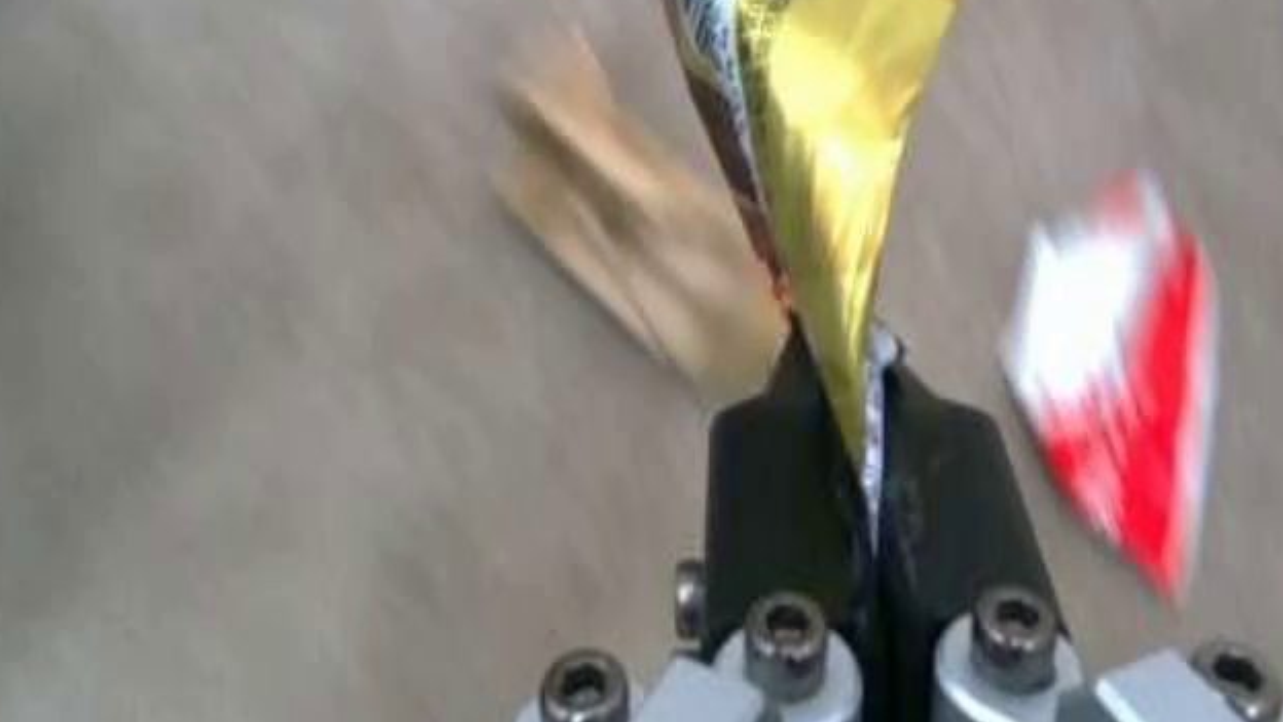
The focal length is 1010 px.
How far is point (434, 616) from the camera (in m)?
0.449
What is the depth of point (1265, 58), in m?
0.667
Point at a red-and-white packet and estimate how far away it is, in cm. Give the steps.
Position in the image: (1109, 348)
Endpoints: (1110, 186), (1110, 539)
Size in pixels = 539 - 186 = 353 px
True size: about 19.0 cm
Distance from the camera = focal length * true size / size in pixels = 1010 * 19.0 / 353 = 54.4 cm
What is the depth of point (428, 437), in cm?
48.6
